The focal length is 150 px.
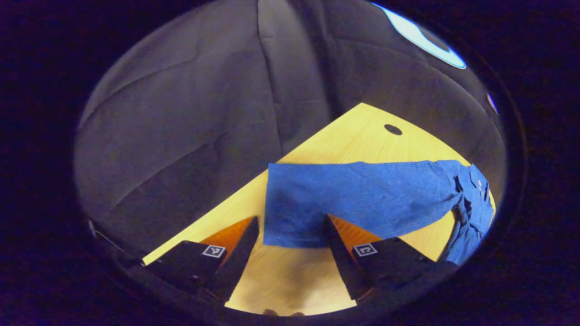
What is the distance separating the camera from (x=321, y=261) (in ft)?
0.402

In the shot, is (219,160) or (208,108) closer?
(208,108)

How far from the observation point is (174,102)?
0.320 metres

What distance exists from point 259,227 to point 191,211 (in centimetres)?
63.5

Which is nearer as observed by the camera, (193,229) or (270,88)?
(193,229)

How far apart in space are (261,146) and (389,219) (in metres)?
0.581

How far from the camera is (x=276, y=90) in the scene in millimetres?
502

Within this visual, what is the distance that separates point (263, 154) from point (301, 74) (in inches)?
16.94

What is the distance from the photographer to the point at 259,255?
0.430 feet

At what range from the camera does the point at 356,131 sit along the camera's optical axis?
28.4cm

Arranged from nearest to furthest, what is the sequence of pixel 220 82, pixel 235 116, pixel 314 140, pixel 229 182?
pixel 314 140
pixel 220 82
pixel 235 116
pixel 229 182

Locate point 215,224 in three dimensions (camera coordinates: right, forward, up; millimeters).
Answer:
(-99, 162, -88)

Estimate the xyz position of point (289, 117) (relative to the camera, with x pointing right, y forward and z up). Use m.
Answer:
(0.000, 0.596, 0.244)

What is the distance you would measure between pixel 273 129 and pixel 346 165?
1.535 ft

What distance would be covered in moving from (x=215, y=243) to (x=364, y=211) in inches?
6.86

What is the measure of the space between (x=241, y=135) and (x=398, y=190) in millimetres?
551

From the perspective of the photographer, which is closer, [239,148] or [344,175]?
[344,175]

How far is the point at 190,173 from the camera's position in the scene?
49.3 centimetres

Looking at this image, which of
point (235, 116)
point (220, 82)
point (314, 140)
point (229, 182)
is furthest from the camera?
point (229, 182)

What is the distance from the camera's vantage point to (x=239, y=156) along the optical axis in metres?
0.598

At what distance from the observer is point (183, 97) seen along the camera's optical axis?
0.330 metres

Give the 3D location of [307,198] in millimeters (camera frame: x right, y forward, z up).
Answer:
(24, 186, -47)

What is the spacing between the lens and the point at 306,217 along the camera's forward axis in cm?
16.6
